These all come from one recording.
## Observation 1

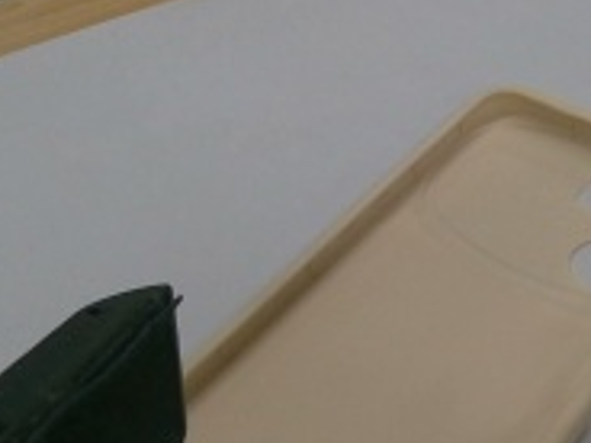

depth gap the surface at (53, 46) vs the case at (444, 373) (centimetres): 14
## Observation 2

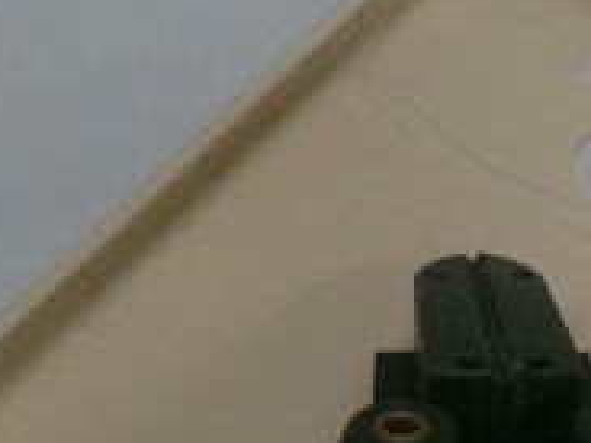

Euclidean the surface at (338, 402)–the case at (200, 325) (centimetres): 3
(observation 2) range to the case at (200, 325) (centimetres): 12
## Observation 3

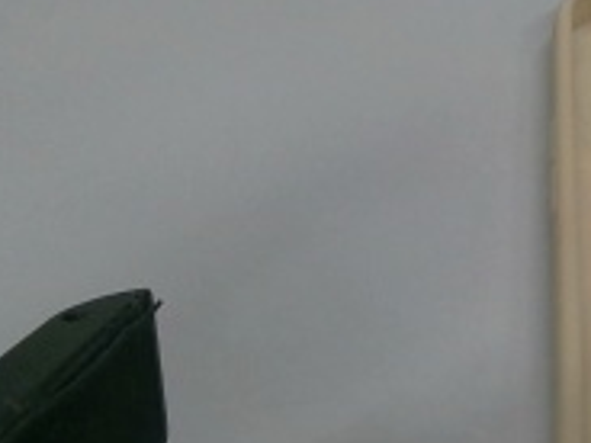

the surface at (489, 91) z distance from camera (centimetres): 18
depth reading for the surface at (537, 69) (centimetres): 19
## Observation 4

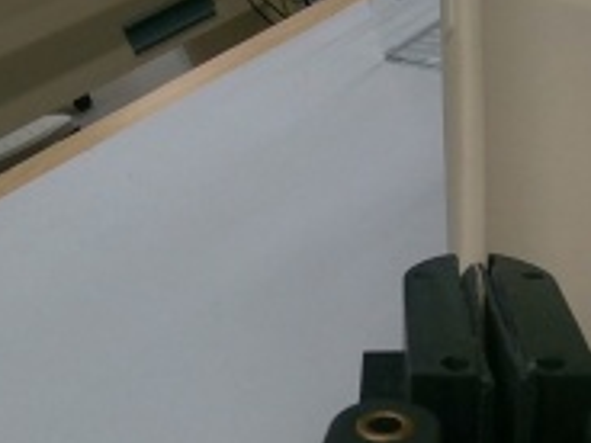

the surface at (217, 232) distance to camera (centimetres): 33
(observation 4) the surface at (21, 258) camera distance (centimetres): 37
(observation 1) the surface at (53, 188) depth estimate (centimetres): 24
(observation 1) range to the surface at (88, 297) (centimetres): 20
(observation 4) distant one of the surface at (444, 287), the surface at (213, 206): surface at (213, 206)
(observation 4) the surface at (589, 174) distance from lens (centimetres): 16
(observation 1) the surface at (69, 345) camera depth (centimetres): 8
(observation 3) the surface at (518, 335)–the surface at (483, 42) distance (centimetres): 9
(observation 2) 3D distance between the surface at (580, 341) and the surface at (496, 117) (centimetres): 5
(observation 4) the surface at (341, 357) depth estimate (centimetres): 24
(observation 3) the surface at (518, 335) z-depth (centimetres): 14
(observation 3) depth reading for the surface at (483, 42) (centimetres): 19
